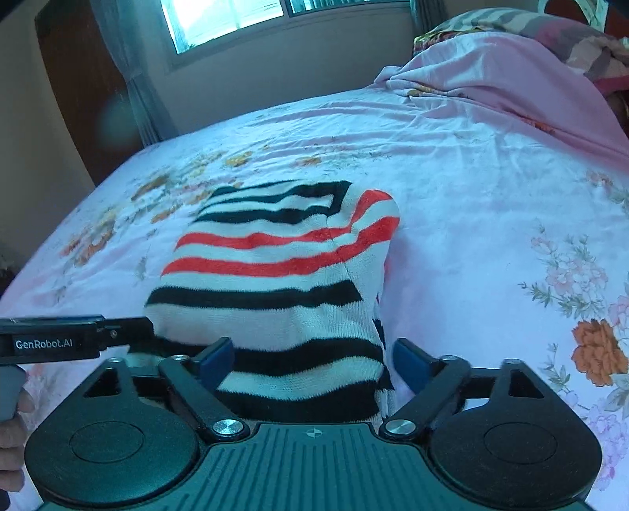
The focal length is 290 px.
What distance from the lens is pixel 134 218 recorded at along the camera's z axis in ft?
1.662

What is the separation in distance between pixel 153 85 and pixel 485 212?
85.30 inches

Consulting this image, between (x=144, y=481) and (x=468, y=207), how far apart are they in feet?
1.115

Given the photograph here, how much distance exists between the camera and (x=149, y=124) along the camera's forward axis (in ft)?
5.191

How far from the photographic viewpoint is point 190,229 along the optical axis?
28.0 centimetres

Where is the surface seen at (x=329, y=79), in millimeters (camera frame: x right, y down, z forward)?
(93, -1138, 1478)

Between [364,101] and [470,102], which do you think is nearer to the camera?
[470,102]

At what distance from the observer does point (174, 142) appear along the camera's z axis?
1.058 meters

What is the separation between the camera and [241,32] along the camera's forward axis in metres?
1.320

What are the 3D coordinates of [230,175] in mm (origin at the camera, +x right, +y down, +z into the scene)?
(-156, -179, 519)

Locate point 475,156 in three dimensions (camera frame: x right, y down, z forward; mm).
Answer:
(240, -170, 362)

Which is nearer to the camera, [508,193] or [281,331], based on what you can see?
[281,331]

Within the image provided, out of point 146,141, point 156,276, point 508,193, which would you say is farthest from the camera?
point 146,141

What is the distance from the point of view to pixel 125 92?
4.926 ft

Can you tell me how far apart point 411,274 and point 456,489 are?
0.705 ft

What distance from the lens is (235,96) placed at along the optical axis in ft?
5.191

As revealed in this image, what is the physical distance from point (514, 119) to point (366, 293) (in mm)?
524

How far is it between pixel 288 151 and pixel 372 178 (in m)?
0.229

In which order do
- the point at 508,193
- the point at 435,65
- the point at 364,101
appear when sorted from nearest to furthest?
the point at 508,193 < the point at 435,65 < the point at 364,101

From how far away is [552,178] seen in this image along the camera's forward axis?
0.965 feet

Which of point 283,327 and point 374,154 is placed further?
point 374,154

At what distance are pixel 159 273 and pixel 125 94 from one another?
209.0 cm

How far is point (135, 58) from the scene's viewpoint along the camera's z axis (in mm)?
1296
